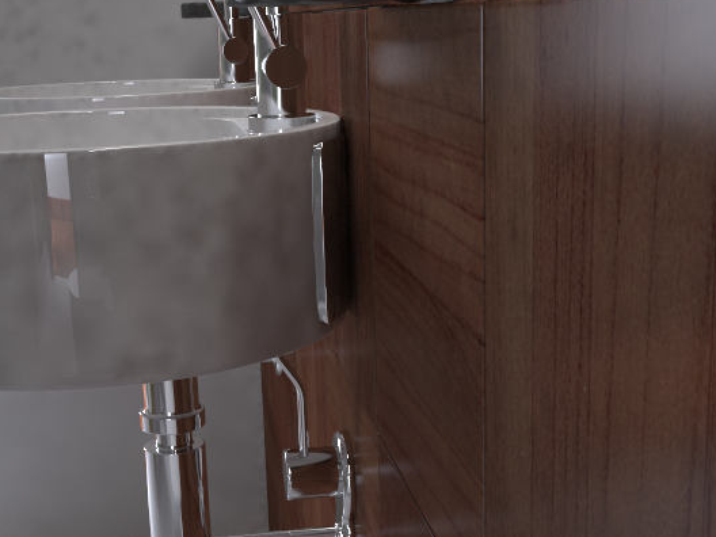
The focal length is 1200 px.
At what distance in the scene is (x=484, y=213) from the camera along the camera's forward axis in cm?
57

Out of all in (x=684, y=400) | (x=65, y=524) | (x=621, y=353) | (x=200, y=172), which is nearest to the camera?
(x=684, y=400)

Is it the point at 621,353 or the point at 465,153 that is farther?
the point at 465,153

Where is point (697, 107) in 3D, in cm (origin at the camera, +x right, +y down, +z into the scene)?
(9, -4, 34)

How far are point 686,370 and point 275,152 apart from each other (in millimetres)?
557

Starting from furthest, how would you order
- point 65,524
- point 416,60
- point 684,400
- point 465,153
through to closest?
point 65,524 > point 416,60 > point 465,153 > point 684,400

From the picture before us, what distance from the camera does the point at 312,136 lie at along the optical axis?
36.0 inches

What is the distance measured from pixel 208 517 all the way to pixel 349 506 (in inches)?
5.0

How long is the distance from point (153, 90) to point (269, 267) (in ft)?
3.23

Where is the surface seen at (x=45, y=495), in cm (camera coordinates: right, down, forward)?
(-57, 42, 219)

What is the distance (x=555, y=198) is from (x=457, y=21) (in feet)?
0.55

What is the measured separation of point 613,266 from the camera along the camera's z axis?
409mm

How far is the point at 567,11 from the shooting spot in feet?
1.45

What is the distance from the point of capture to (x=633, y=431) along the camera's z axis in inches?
15.7

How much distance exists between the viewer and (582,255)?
0.44 meters

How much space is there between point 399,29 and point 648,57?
15.4 inches

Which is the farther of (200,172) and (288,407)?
(288,407)

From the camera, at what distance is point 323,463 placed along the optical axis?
107 centimetres

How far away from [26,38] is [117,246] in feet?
4.35

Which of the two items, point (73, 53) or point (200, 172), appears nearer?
point (200, 172)

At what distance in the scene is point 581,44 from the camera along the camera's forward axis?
0.43m

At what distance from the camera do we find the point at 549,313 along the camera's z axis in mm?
481

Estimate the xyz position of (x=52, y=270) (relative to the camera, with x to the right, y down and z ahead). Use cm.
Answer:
(-21, 0, 81)
